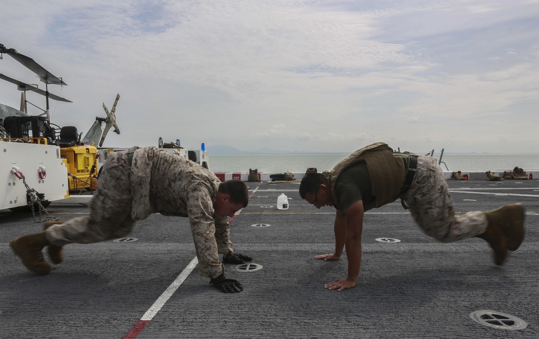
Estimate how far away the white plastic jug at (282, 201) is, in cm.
577.7
